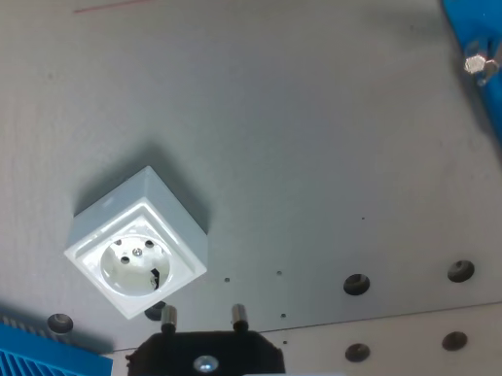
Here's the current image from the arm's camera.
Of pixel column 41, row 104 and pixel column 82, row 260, pixel column 82, row 260 is higher.
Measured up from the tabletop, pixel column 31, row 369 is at three centimetres.
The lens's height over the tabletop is thirty-four centimetres.
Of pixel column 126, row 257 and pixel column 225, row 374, pixel column 225, row 374 is higher.
